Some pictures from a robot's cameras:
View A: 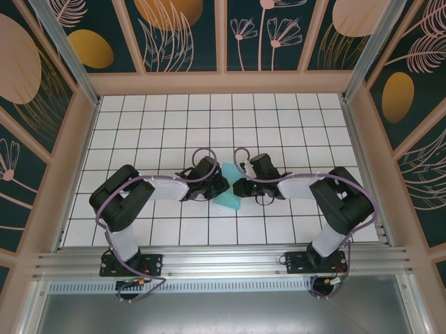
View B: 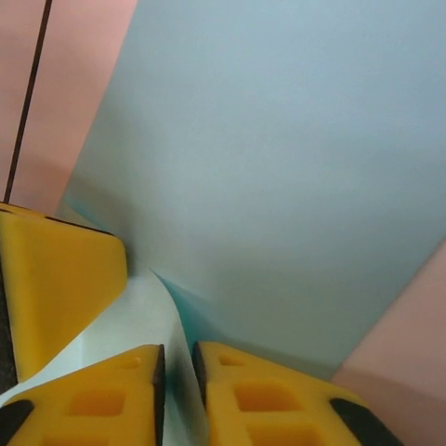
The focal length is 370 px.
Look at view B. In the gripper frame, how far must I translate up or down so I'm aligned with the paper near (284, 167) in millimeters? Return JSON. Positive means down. {"down_mm": -47}
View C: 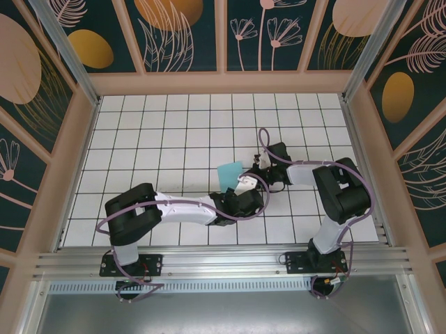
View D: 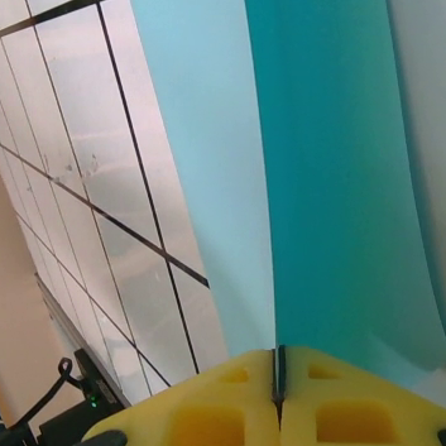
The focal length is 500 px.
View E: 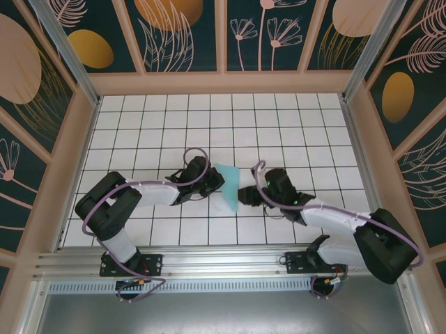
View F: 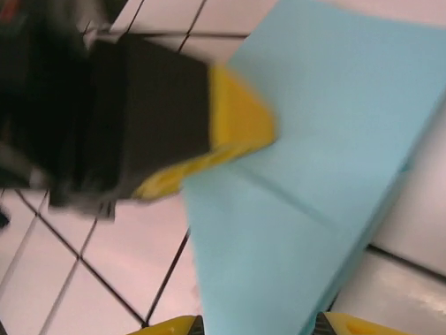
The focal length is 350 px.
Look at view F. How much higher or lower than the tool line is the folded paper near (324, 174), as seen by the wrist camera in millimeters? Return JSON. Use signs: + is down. {"down_mm": -16}
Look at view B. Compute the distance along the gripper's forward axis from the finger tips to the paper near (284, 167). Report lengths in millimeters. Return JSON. {"result_mm": 13}
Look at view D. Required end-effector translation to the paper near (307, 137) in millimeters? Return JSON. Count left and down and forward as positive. {"left_mm": -5, "down_mm": -42, "forward_mm": 14}
